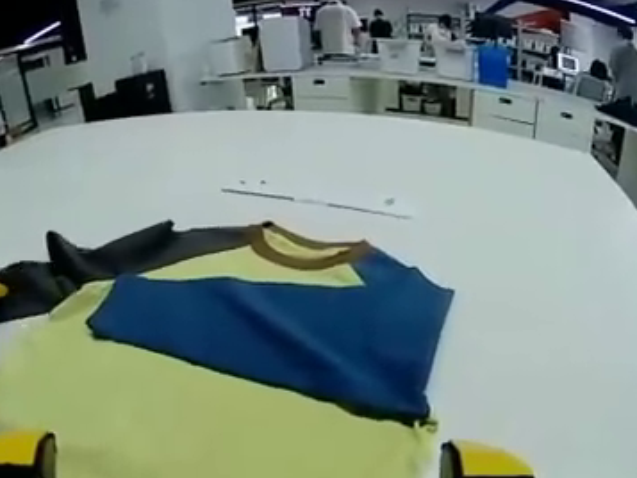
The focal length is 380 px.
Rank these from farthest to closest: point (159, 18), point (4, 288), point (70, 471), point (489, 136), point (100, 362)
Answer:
point (159, 18) > point (489, 136) > point (4, 288) > point (100, 362) > point (70, 471)

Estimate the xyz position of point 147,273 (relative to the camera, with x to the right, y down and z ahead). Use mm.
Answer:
(-183, 37, 374)

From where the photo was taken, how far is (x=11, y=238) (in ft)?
1.548

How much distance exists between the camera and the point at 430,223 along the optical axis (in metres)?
0.469

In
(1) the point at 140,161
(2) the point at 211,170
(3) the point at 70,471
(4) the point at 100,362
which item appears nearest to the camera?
(3) the point at 70,471

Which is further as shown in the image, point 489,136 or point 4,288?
point 489,136

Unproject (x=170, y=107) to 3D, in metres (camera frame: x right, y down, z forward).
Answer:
(-1.077, -1.022, 2.577)

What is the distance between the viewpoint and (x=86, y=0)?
2.336m

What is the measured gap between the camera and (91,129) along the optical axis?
4.148 ft

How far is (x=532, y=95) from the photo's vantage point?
1.857 m

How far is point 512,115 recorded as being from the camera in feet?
6.319

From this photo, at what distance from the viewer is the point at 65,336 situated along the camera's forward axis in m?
0.284

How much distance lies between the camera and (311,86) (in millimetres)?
2313

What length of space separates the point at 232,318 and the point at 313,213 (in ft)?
0.725

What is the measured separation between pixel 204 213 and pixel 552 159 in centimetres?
76.5

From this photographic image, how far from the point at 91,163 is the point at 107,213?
0.394 meters

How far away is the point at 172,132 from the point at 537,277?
969mm

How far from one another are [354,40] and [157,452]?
15.419 ft

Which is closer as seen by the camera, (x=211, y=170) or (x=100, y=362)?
(x=100, y=362)

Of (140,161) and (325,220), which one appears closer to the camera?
(325,220)

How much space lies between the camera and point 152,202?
55.4 centimetres

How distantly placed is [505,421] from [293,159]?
58.0 cm

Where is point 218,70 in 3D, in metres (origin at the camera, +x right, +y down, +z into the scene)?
(-0.684, -1.268, 2.528)
